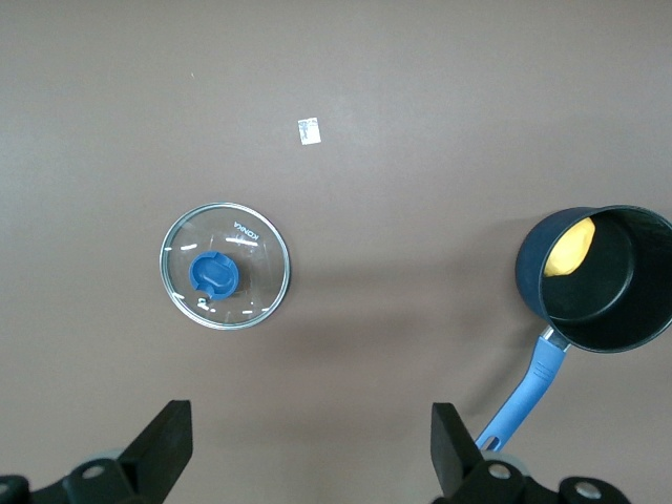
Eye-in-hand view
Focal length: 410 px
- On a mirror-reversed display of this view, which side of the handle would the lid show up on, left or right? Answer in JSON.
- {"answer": "right"}
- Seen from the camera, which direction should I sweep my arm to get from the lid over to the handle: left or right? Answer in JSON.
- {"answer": "right"}
